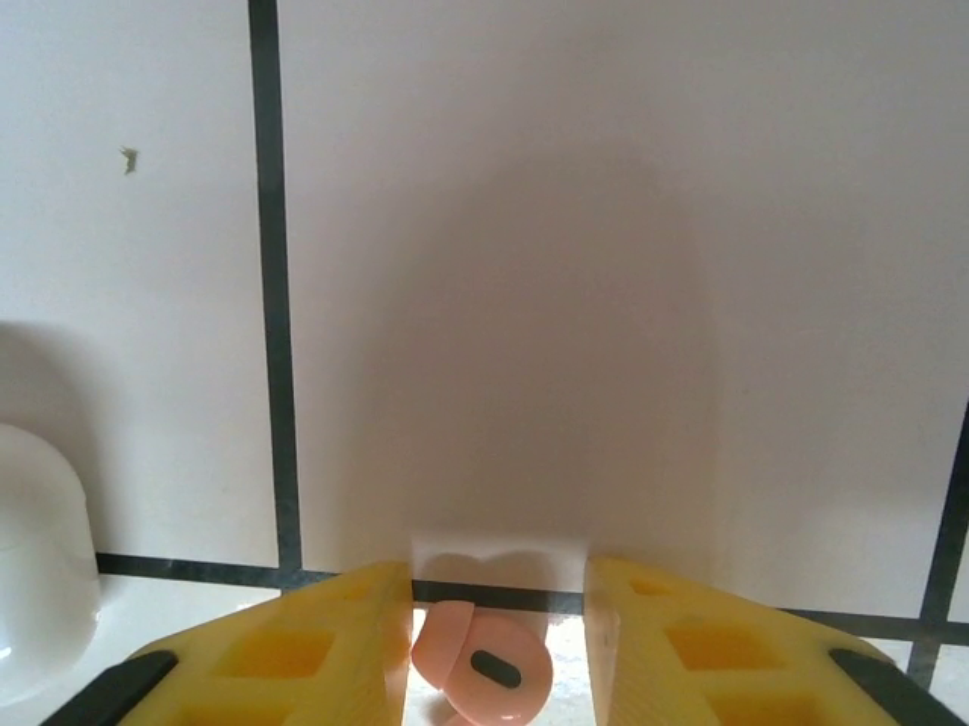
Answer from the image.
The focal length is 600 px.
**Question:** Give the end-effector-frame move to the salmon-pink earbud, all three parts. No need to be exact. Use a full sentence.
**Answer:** The arm brings its fingertips to the salmon-pink earbud by translating the gripper 0 cm to the left, 1 cm down and 1 cm back.

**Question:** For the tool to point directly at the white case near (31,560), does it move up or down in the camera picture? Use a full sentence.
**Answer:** In the wrist camera image, pointing straight at the white case requires the gripper to move up.

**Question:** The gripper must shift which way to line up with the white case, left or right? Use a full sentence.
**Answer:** The white case lies to the gripper's left.

